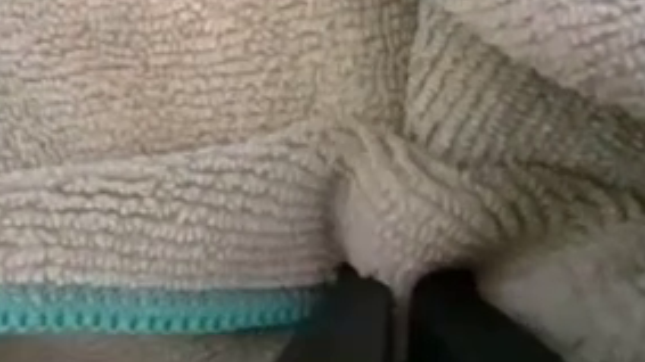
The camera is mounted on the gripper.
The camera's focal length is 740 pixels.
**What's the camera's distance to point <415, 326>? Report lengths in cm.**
About 8.9 centimeters.

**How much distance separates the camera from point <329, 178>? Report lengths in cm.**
About 9.8 centimeters.

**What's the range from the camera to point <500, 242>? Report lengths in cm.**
About 9.5 centimeters.

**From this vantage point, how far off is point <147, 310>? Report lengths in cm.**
About 9.3 centimeters.

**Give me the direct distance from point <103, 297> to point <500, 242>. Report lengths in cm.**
About 5.1 centimeters.

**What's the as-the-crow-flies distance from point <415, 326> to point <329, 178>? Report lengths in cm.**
About 2.2 centimeters.

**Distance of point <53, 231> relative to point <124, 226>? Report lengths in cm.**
About 0.9 centimeters.

